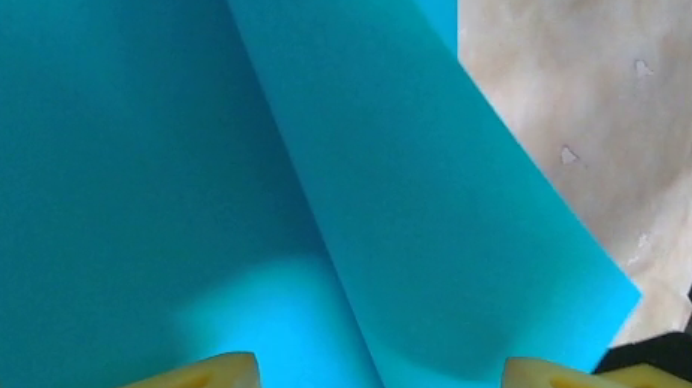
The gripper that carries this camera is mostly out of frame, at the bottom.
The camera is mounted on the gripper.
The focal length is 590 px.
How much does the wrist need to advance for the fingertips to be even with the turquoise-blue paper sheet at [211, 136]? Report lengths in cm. 1.8 centimetres.
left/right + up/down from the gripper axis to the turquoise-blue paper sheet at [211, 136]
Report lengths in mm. Shift 27 millimetres to the left and 35 millimetres up.
